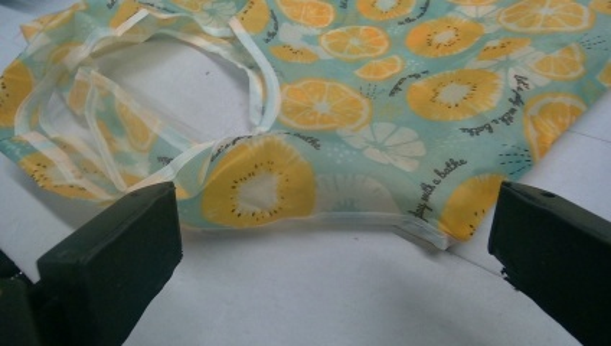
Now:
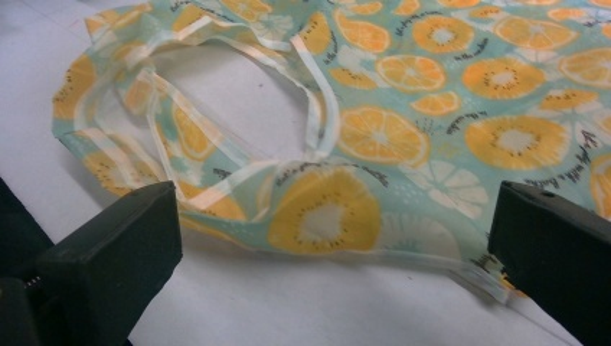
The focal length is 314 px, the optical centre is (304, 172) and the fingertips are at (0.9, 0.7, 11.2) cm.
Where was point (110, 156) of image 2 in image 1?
[48, 156]
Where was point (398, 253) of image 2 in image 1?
[339, 214]
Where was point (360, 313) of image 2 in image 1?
[308, 278]
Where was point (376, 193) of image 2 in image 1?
[308, 157]
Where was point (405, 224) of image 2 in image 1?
[340, 184]
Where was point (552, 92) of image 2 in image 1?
[489, 43]
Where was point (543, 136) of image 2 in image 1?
[479, 85]
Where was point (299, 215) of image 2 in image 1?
[232, 187]
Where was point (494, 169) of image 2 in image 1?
[433, 122]
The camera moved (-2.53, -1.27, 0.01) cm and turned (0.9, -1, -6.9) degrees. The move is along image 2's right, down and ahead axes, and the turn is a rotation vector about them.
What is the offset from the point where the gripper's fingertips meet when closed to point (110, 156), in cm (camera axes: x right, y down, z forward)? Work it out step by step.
In image 1: (48, 156)
Lens distortion: small
With the camera's turn undone = (48, 156) rotated by (-0.9, 1, 6.9) degrees = (61, 131)
Disparity in x = 61 - 110 = -49 px
Pixels from centre = 61 - 304 = -243 px
Depth = (focal length · move right - pixels from centre · move ahead) / disparity = (314 · (-2.53) - (-243) · 0.01) / (-49) = (-794.42 - (-2.43)) / (-49) = -791.99 / (-49) = 16.2 cm
Right of the camera = (x - centre x) · depth / focal length = (110 - 304) · 16.2 / 314 = -10.0 cm
Down from the camera = (y - centre y) · depth / focal length = (156 - 172) · 16.2 / 314 = -0.8 cm
Offset = (right, down, depth) - fingertips = (-10.0, -0.8, 16.2) - (0.9, 0.7, 11.2) = (-10.9, -1.5, 5.0) cm
Would the fingertips close on that exact spot? no
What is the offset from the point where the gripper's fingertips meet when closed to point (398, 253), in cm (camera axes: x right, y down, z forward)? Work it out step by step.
In image 1: (339, 214)
Lens distortion: small
With the camera's turn undone = (339, 214) rotated by (-0.9, 1, 6.9) degrees = (339, 223)
Disparity in x = 339 - 398 = -59 px
Pixels from centre = 339 - 304 = 35 px
Depth = (focal length · move right - pixels from centre · move ahead) / disparity = (314 · (-2.53) - 35 · 0.01) / (-59) = (-794.42 - 0.35) / (-59) = -794.77 / (-59) = 13.5 cm
Right of the camera = (x - centre x) · depth / focal length = (398 - 304) · 13.5 / 314 = 4.0 cm
Down from the camera = (y - centre y) · depth / focal length = (253 - 172) · 13.5 / 314 = 3.5 cm
Offset = (right, down, depth) - fingertips = (4.0, 3.5, 13.5) - (0.9, 0.7, 11.2) = (3.1, 2.8, 2.3) cm
Would the fingertips close on that exact spot? no
